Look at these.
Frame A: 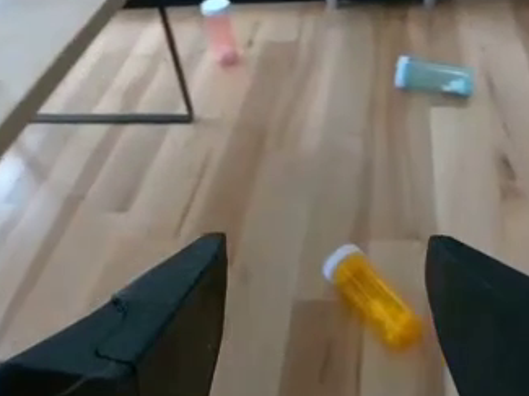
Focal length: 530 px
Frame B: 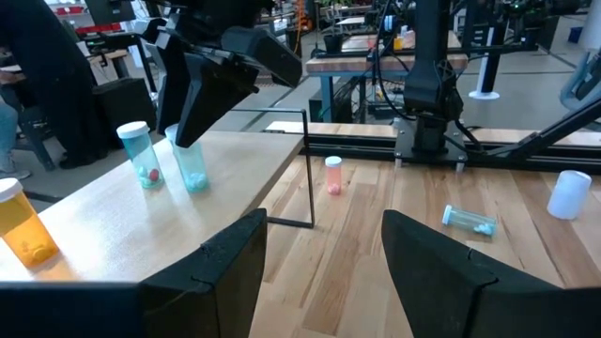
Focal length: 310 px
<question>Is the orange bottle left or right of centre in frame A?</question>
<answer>right</answer>
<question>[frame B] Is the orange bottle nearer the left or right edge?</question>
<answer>left</answer>
